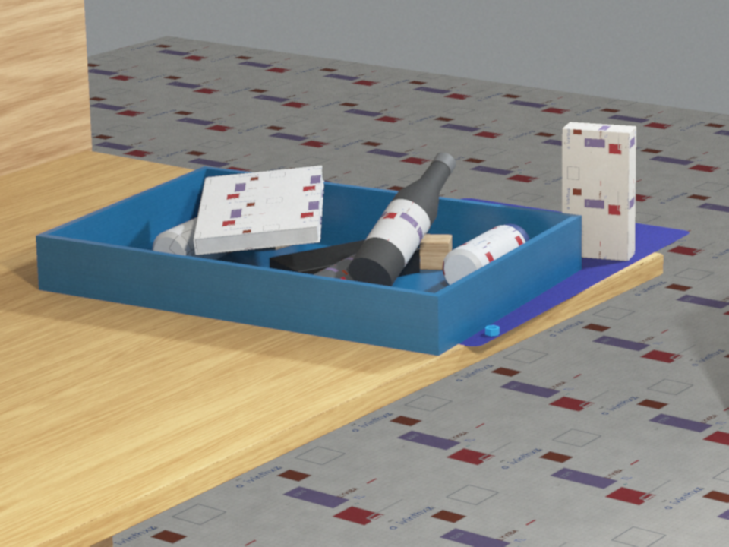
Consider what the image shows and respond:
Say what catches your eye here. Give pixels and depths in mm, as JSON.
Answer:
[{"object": "cube", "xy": [434, 251], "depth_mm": 3356}, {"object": "bottle", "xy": [402, 226], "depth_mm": 3200}]

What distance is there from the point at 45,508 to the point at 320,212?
892 mm

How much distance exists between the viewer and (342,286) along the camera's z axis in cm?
307.7

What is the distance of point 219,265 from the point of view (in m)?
3.163

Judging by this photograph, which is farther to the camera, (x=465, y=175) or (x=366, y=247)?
(x=465, y=175)

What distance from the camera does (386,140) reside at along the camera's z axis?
795.2cm

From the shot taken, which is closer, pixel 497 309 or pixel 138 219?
pixel 497 309

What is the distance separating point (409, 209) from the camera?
10.563 ft

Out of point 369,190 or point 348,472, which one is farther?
point 348,472

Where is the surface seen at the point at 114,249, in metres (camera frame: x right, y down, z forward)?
(-0.322, -0.031, 3.242)

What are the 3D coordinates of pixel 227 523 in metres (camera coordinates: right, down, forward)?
(-0.271, 0.494, 4.976)

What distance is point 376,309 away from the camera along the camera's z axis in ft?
10.043

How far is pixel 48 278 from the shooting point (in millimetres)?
3310

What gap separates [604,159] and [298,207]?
414mm

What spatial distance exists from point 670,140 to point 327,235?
4.461 m

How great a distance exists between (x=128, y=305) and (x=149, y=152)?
464.6 cm

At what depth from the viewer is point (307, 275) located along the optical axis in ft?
10.189

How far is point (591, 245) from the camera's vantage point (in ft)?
11.175
